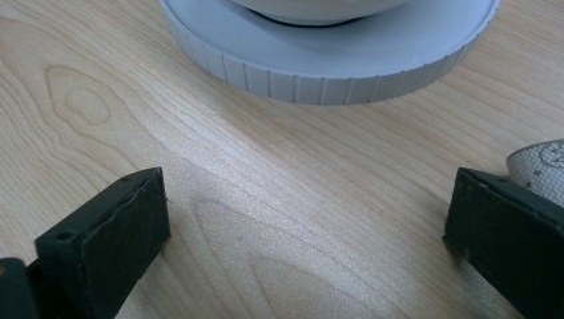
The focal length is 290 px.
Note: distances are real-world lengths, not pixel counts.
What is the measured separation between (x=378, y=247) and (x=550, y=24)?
0.14 m

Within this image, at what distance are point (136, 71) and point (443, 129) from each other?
131mm

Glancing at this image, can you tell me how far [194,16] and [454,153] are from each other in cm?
11.9

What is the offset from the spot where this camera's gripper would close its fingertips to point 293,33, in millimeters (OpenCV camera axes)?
(-4, -59, 7)

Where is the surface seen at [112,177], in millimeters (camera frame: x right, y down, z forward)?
(-61, 7, 103)

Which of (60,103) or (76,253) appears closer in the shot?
(76,253)

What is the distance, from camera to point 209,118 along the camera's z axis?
0.377ft

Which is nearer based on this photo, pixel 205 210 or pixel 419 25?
pixel 205 210

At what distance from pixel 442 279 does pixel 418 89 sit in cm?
7.5

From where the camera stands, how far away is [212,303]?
85mm

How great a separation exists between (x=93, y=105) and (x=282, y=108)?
0.08 metres

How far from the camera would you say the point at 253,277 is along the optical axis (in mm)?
88

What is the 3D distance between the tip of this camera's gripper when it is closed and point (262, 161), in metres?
0.02

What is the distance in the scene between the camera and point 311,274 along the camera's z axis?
8.8 cm

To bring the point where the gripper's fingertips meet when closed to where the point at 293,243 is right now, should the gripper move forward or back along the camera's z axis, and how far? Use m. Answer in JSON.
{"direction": "back", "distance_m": 0.020}

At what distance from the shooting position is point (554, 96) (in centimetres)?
11.9

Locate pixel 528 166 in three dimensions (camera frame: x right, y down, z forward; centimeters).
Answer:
(7.5, 0.2, 8.7)

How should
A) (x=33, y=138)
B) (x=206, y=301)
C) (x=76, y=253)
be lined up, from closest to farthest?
(x=76, y=253), (x=206, y=301), (x=33, y=138)

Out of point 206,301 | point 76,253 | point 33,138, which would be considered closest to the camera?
point 76,253

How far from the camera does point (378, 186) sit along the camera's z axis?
10.1 cm

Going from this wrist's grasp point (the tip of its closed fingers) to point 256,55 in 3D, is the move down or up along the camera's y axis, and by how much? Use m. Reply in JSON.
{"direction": "up", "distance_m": 0.047}

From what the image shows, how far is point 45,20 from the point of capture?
0.14m

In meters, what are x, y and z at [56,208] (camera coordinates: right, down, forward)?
(-0.077, 0.017, 0.098)

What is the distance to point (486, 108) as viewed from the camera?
0.383ft

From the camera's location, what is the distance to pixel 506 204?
0.07 meters

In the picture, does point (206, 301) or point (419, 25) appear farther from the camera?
point (419, 25)

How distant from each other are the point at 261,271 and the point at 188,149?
5.2cm
